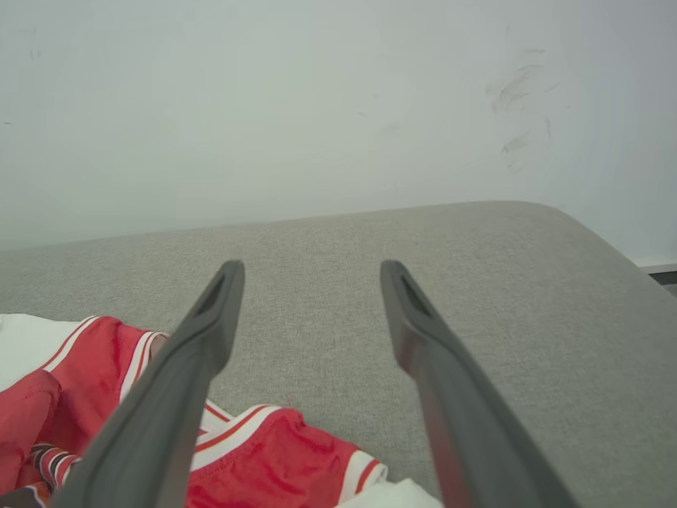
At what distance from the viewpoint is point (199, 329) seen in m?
0.08

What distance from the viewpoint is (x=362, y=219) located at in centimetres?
47.2

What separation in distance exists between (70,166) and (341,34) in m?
0.52

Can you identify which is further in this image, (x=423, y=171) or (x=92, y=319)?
(x=423, y=171)

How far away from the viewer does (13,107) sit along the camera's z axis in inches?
20.03

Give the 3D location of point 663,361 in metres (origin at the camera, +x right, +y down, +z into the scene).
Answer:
(0.246, 0.081, 0.269)

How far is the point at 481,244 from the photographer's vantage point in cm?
40.2

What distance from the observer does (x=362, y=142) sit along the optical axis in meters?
0.59

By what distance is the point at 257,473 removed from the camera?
190mm

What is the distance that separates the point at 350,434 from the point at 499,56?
573 mm

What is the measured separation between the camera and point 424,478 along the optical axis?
20.7 cm

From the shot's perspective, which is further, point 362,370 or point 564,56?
point 564,56

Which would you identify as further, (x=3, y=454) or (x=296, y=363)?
(x=296, y=363)

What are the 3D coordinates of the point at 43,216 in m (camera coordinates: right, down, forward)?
(-0.578, -0.074, 0.616)

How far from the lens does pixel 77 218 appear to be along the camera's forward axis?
0.62m

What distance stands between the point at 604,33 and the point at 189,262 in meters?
0.69

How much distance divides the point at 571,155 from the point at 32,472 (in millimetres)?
801
